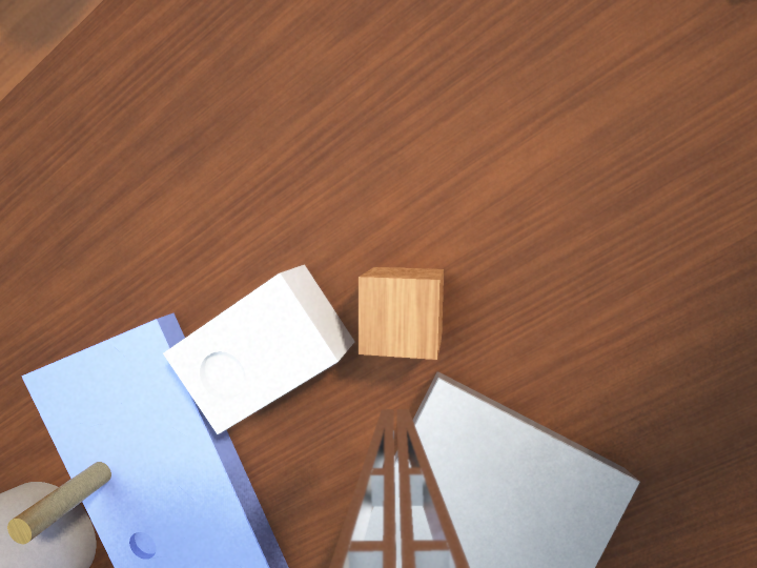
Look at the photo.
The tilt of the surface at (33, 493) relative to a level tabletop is 81°.
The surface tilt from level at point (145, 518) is 0°.
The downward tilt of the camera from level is 76°.
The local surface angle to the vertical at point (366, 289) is 90°.
